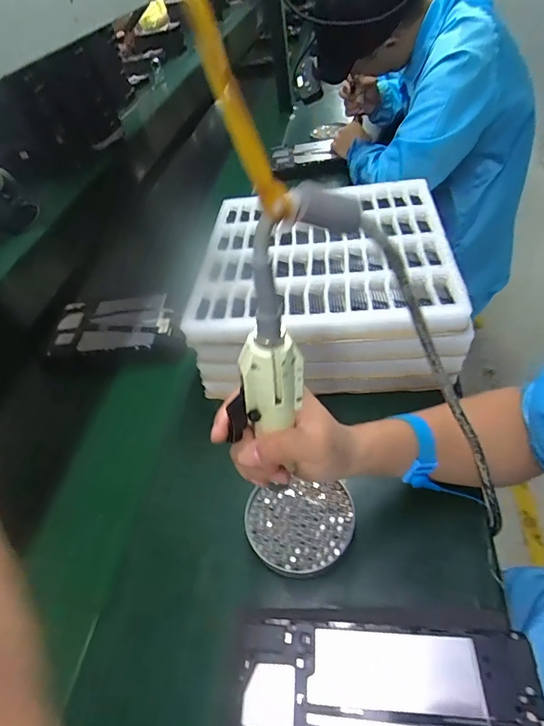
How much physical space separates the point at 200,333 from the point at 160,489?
0.195 metres

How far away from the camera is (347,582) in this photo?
40.1cm

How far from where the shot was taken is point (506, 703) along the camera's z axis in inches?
12.44

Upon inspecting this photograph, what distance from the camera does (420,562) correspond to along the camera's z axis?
0.405 metres

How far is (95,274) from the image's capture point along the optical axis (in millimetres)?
1388

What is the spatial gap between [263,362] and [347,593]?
0.267m

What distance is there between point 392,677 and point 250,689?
120mm

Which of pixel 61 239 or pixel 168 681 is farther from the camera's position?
pixel 61 239

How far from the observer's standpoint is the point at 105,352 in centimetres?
66.9

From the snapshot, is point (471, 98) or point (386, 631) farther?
point (471, 98)

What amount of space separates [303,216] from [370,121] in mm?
1011

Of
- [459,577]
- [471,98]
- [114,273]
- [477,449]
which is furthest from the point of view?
[114,273]

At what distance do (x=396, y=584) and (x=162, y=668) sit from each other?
23.9 cm

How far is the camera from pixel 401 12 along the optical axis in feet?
2.614

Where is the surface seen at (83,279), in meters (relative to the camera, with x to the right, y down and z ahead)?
(-0.620, -0.275, 1.368)

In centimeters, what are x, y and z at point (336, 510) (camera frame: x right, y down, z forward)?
(7.0, 15.8, 44.5)

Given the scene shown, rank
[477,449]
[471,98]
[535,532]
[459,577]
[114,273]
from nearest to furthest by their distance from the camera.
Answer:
[477,449], [459,577], [471,98], [535,532], [114,273]

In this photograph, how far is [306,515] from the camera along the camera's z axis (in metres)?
0.450

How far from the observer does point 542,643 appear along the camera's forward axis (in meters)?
0.386

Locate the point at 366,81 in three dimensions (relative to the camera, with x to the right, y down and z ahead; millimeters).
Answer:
(208, -621, 918)

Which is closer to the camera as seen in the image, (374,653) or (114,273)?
(374,653)

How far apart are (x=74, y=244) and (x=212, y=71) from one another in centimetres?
131.5

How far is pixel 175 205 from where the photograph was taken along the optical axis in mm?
1555
